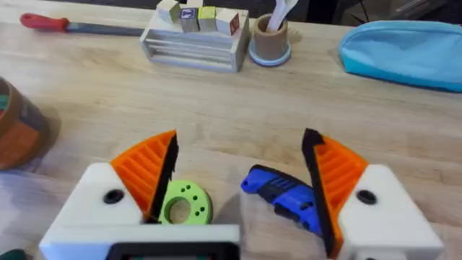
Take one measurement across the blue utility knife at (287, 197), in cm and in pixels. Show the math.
Real size: about 5.5 cm
Edges: (278, 215), (297, 179)
Size in the image = sqrt((297 - 278)^2 + (215 - 179)^2) = 41 px
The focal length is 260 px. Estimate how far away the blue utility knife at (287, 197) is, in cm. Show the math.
Distance from the camera = focal length * real size / size in the image = 260 * 5.5 / 41 = 34.9 cm
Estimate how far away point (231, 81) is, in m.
0.49
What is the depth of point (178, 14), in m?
0.49
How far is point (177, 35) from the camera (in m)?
0.49
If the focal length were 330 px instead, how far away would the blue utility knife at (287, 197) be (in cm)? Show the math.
Distance from the camera = focal length * real size / size in the image = 330 * 5.5 / 41 = 44.3 cm
